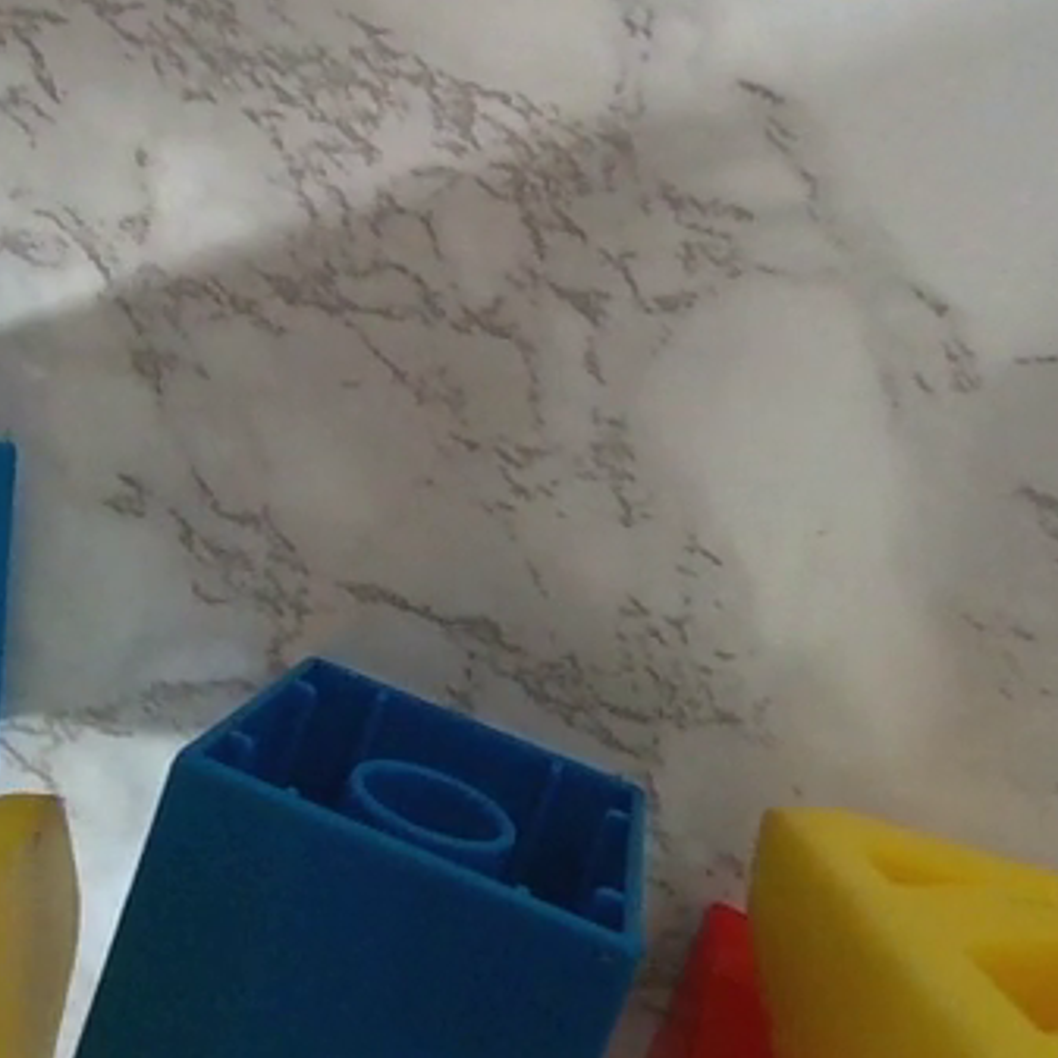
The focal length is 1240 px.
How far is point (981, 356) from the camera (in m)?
0.100
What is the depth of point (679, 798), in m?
0.104
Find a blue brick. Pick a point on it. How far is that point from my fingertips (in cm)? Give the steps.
Where the fingertips would meet: at (415, 867), depth ≈ 9.3 cm
Blue brick: at (362, 899), depth ≈ 7.8 cm
Forward = object depth - fingertip depth = 7.8 - 9.3 = -1.5 cm
Right of the fingertips ≈ -0.3 cm
Down from the fingertips ≈ -0.4 cm
Distance = √(forward² + right² + down²) = √((-1.5)² + (-0.3)² + (-0.4)²) = 1.6 cm
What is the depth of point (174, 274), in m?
0.114
